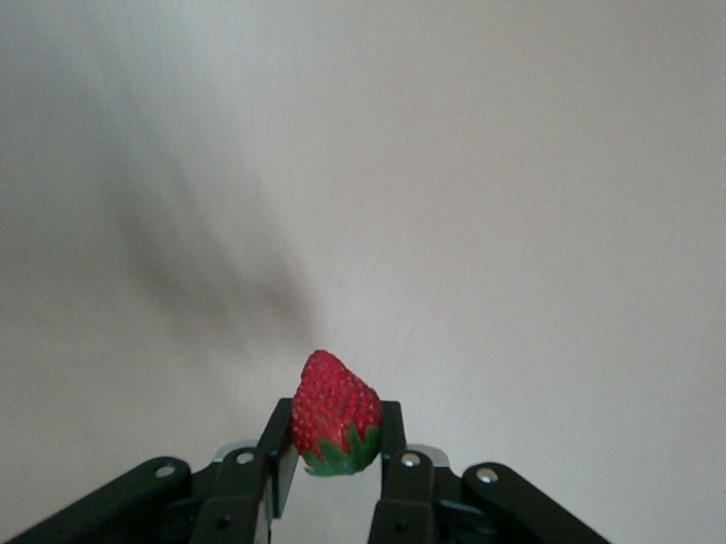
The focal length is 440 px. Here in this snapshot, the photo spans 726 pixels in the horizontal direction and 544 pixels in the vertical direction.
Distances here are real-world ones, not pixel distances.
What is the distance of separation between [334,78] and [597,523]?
30.5 centimetres

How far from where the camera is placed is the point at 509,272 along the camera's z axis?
24.5 centimetres

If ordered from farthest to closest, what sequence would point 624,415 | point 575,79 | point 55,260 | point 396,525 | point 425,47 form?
point 624,415 > point 575,79 > point 425,47 > point 55,260 > point 396,525

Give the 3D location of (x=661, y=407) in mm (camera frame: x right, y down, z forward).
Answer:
(188, 83, 278)

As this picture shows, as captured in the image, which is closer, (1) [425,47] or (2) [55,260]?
(2) [55,260]

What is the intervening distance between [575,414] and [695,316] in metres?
0.10

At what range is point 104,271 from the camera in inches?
7.79

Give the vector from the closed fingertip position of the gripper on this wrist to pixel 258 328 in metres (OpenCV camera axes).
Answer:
(-0.043, -0.037, 0.051)

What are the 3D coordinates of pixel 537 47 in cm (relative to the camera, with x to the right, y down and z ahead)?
(9.3, -12.5, 23.7)

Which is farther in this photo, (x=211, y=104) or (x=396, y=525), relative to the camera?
(x=211, y=104)

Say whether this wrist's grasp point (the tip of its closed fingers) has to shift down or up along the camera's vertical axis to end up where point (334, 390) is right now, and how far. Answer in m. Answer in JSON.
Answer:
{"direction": "up", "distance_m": 0.026}

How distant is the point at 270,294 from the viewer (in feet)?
0.71

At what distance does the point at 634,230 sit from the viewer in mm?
261

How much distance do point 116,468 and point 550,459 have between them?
9.29 inches

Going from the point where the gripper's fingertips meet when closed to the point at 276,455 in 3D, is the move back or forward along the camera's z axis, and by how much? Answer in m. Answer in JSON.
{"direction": "back", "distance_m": 0.040}

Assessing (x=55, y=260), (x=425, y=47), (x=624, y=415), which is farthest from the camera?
(x=624, y=415)

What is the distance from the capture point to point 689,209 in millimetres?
269

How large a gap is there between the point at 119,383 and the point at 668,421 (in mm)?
321

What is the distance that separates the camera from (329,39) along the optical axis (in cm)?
21.2

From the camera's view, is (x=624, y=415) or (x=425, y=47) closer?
(x=425, y=47)

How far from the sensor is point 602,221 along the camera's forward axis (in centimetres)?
25.5

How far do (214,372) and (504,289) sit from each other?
0.520ft

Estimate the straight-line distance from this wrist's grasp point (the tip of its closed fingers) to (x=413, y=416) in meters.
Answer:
0.08

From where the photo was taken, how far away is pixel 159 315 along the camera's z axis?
20.5 centimetres

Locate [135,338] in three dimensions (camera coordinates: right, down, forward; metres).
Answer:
(-0.107, 0.029, 0.203)

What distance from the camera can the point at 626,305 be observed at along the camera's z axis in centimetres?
26.5
